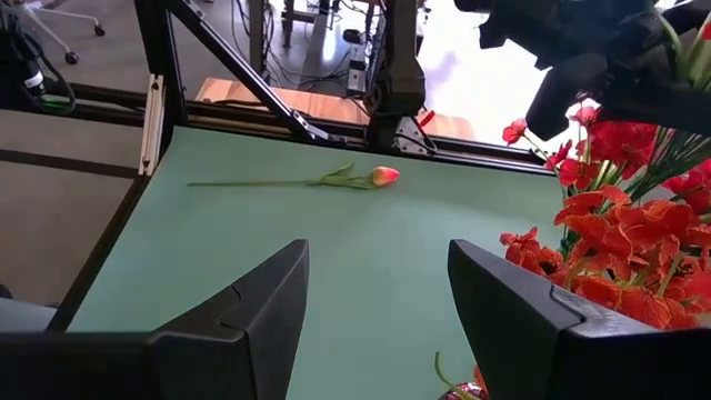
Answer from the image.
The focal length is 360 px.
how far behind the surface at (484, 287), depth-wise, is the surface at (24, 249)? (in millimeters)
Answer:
The surface at (24, 249) sits 1240 millimeters further back.
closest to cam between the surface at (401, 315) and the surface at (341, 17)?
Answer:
That's the surface at (401, 315).
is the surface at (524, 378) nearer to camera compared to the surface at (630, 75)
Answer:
Yes.
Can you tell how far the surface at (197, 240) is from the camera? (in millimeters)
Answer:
About 485 millimeters.
